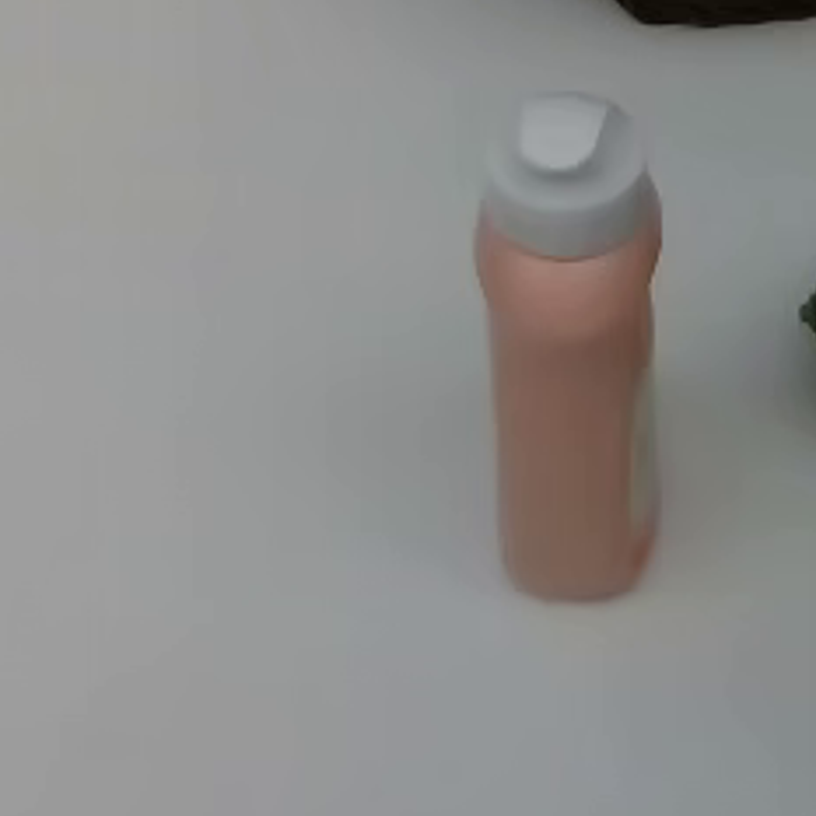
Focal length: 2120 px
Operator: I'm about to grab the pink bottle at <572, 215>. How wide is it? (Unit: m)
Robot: 0.028 meters
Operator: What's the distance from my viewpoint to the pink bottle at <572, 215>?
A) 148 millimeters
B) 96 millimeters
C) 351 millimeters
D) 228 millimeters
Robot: C) 351 millimeters
